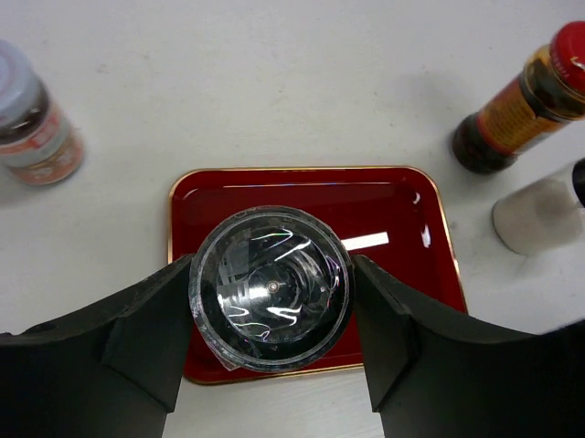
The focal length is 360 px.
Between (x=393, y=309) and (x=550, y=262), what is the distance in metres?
0.350

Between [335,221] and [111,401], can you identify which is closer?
[111,401]

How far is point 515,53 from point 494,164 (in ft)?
0.653

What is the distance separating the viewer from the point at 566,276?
1.136ft

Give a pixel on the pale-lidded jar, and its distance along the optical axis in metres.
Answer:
(270,290), 0.132 metres

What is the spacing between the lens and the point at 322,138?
1.143ft

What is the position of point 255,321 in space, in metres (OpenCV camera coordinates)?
(-0.011, 0.035, 0.128)

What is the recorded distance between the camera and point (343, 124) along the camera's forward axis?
0.358m

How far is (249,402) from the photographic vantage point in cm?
26.4

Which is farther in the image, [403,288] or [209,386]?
[209,386]

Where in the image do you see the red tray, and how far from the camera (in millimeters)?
(402, 210), 334 millimeters

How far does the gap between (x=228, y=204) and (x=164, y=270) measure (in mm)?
185

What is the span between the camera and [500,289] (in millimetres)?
329

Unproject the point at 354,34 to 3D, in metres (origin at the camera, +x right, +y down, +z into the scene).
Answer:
(0.077, -0.215, 0.400)

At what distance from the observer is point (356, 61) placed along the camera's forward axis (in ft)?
1.271

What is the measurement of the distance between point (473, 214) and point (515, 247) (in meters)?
0.048

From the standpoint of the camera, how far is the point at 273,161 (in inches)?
13.06

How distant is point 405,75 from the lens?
1.291ft

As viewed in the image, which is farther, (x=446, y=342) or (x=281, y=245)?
(x=281, y=245)
